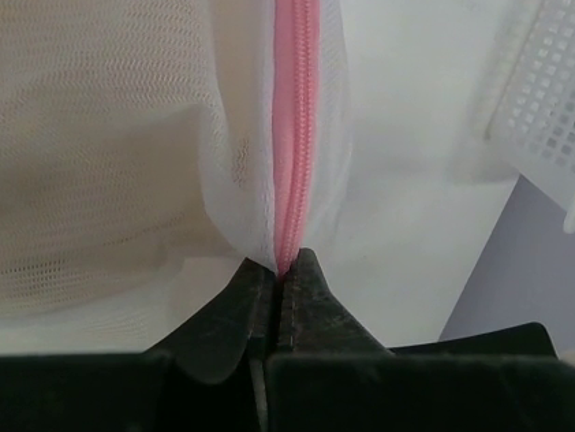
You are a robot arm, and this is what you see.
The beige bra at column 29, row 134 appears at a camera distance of 19.4 cm.
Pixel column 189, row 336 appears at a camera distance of 8.6 cm.
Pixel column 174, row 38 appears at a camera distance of 20.2 cm.
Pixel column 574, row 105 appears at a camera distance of 40.6 cm.
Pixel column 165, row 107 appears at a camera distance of 21.1 cm.
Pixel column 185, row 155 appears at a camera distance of 22.5 cm.
